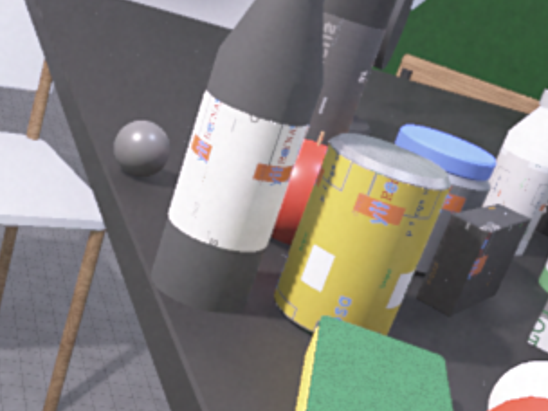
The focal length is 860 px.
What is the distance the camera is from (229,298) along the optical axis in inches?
19.43

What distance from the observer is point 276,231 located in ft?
2.019

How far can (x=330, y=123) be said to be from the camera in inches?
28.73

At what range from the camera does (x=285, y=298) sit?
51.2 centimetres

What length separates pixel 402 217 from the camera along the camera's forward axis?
1.568 ft

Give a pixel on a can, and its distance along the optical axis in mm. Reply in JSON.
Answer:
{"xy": [361, 235], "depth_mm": 481}

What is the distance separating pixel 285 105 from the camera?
1.496 ft

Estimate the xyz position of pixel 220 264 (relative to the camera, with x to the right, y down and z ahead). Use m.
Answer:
(-0.030, 0.033, 0.481)

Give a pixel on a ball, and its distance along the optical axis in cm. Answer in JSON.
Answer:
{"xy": [141, 148], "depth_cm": 64.7}

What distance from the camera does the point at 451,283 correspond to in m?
0.605

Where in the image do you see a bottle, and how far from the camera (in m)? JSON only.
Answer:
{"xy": [532, 161], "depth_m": 0.785}

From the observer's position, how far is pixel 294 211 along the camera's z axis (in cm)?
60.1

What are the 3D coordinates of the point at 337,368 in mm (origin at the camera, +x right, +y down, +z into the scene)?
(31, 79, 414)
